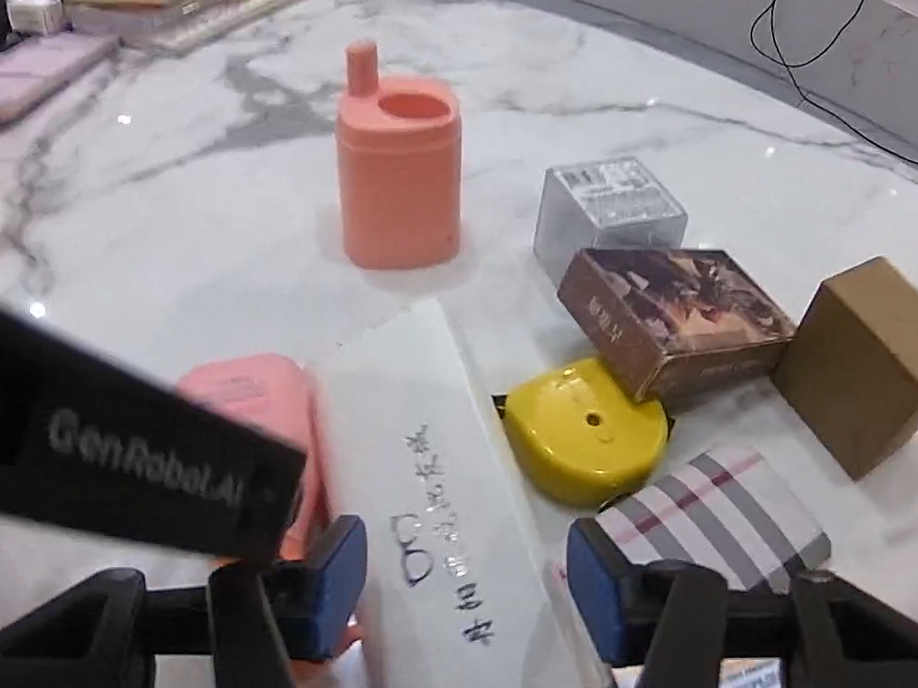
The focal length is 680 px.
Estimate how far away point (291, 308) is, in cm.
29.0
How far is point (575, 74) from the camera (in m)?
0.450
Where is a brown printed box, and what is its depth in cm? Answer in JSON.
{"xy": [670, 324], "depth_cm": 22.7}
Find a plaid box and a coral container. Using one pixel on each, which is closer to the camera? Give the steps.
Plaid box: at (715, 520), depth ≈ 20.2 cm
Coral container: at (398, 179), depth ≈ 27.2 cm
Compare the depths: 20.2 < 27.2
Closer to the camera: plaid box
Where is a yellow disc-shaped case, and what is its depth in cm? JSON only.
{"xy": [583, 431], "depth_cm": 22.4}
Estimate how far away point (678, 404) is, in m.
0.256
